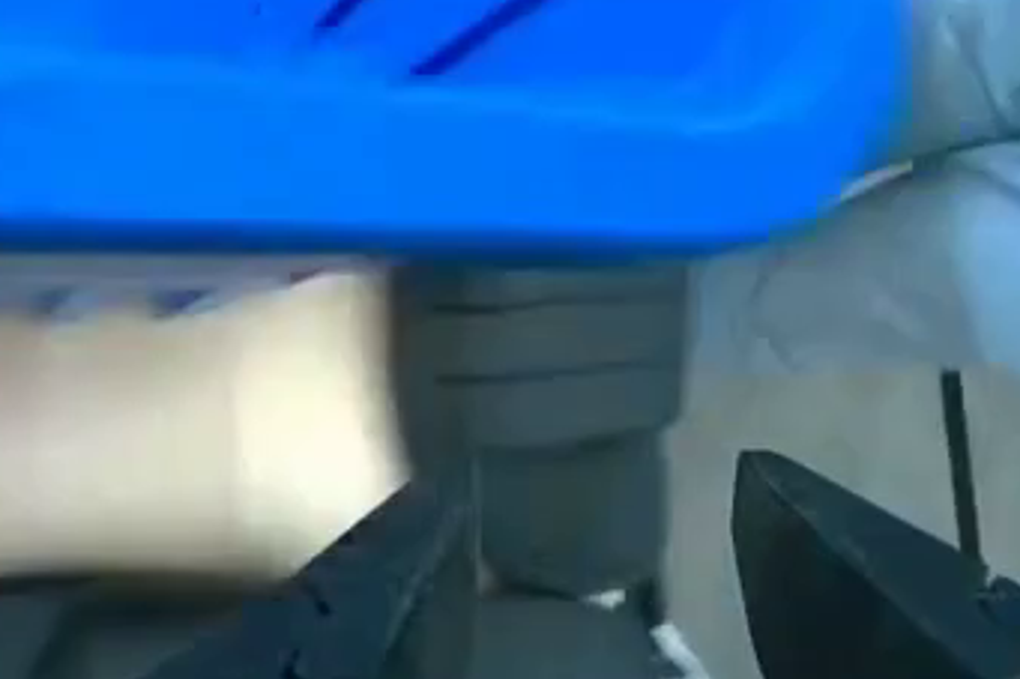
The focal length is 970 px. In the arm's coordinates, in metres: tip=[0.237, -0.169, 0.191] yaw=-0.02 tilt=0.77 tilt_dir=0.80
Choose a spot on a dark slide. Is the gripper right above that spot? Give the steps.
Dark slide: at (536, 435)
Going straight down, the gripper lands at: (179, 508)
Gap right in the image ≈ 0.108 m
Gap up in the image ≈ 0.024 m
Image right, in the arm's axes = (cos(yaw), sin(yaw)) = (cos(-0.02), sin(-0.02)) = (1.000, -0.020)
Image up, in the arm's axes = (-sin(yaw), cos(yaw)) = (0.020, 1.000)
Move = gap right × image right + gap up × image up = 0.108 × (1.000, -0.020) + 0.024 × (0.020, 1.000) = (0.108, 0.022) m
Goal = tip + move = (0.237, -0.169) + (0.108, 0.022) = (0.345, -0.147) m
Distance to move = √(0.108² + 0.022²) = 0.110 m
Lined up (within 0.02 m)? 0.110 ≥ 0.02, so no
